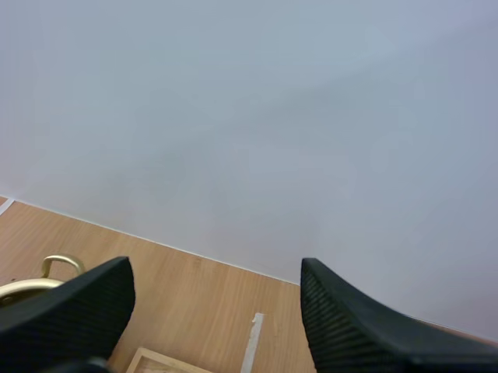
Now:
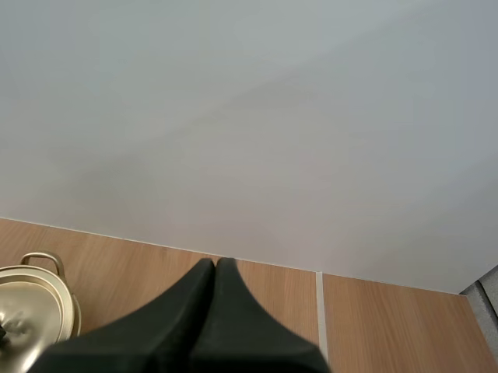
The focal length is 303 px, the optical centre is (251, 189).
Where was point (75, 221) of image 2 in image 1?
[107, 218]
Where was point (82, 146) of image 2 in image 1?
[114, 140]
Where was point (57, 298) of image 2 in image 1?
hidden
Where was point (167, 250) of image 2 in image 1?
[202, 260]
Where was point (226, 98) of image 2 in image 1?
[293, 92]
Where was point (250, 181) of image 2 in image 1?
[309, 197]
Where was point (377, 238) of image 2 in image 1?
[462, 280]
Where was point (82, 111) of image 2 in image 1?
[115, 99]
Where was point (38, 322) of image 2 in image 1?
hidden
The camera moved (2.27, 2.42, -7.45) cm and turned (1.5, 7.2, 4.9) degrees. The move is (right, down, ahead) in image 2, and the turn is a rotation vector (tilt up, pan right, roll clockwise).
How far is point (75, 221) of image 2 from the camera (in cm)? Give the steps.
In image 1: (107, 218)
Lens distortion: small
Without the rotation = (107, 218) rotated by (-1.5, -7.2, -4.9) degrees = (60, 243)
Disparity in y = 243 − 221 = 22 px
Pixels from centre = 243 − 189 = 54 px
Depth = (focal length × move down − pixels from centre × move ahead) / disparity = (303 × 2.42 − 54 × (-7.45)) / 22 = (733.26 − (-402.3)) / 22 = 1135.56 / 22 = 51.6 cm
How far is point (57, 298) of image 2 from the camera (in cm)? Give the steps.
In image 1: hidden, so can't triangulate
Depth by eye ≈ 37.9 cm
